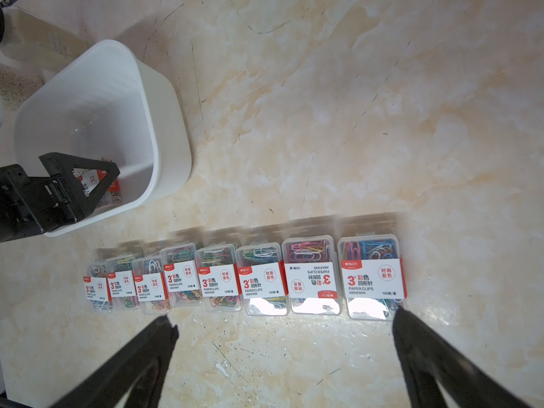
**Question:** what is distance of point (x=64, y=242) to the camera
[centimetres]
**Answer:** 41.9 cm.

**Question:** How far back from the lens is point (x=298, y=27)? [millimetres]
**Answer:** 228 mm.

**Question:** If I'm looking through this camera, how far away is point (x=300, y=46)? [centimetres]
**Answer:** 22.9 cm.

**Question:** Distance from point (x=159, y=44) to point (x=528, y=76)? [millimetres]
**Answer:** 381 mm.

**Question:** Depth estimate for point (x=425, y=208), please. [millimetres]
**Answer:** 199 mm.

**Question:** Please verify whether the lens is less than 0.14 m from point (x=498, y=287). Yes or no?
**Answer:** No.

